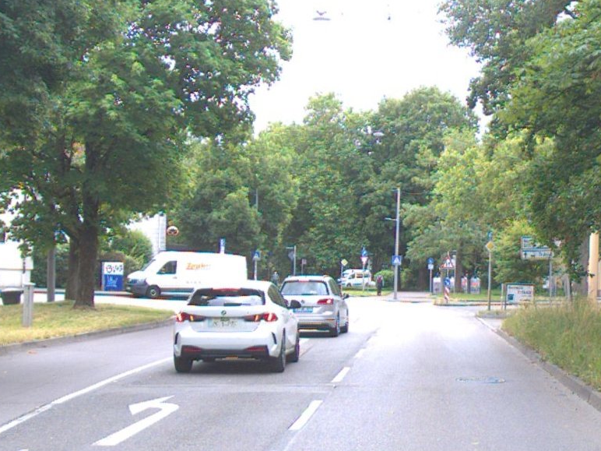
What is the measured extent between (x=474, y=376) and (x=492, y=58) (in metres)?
6.80

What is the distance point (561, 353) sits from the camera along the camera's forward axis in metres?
21.5

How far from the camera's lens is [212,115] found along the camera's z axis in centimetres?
4294

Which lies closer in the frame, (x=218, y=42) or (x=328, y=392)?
(x=328, y=392)

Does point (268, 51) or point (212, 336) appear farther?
point (268, 51)

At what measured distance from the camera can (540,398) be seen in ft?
54.2

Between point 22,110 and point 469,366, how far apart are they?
867 cm

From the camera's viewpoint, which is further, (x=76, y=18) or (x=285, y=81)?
(x=285, y=81)

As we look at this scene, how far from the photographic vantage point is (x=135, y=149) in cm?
3888

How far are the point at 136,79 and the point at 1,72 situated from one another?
56.2 ft

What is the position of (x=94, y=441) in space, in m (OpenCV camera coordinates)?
(-2.01, 2.02, 12.61)

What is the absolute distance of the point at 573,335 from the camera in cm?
2266

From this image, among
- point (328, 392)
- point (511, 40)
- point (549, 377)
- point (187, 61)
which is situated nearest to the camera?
point (328, 392)

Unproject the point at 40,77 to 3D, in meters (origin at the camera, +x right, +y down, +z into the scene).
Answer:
(-4.29, -2.34, 21.89)

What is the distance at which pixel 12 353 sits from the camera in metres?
25.9

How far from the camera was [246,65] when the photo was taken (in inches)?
1631

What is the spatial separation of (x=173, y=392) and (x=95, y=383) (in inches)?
68.8

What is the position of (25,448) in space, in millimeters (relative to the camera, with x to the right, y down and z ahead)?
(-2510, 1960, 11904)

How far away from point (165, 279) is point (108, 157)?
31001 mm

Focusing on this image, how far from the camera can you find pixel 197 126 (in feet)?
131

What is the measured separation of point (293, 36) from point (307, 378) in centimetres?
2486

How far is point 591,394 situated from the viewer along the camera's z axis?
1610 cm

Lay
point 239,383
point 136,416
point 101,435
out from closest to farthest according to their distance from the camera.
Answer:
point 101,435 < point 136,416 < point 239,383
